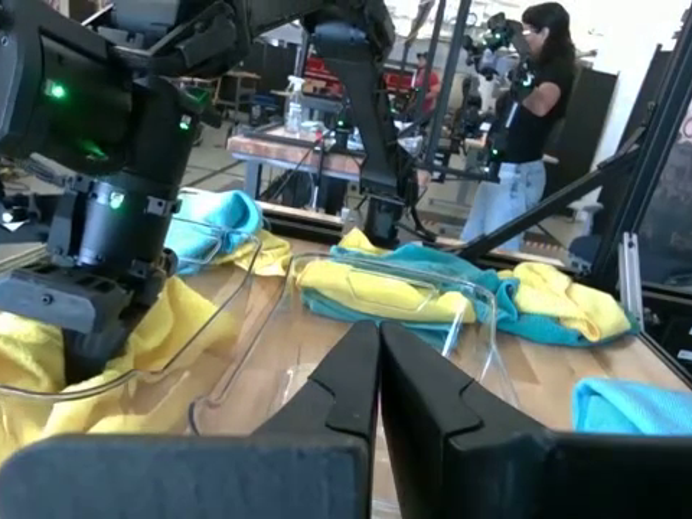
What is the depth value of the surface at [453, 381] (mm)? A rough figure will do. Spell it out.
Seventy-three millimetres
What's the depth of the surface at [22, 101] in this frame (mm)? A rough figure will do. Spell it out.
One hundred ninety-nine millimetres
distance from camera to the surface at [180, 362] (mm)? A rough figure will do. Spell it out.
Three hundred eighty-three millimetres
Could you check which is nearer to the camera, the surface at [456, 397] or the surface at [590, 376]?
The surface at [456, 397]
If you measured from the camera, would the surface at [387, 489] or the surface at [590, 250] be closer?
The surface at [387, 489]
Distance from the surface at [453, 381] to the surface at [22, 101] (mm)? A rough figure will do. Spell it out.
Two hundred nineteen millimetres
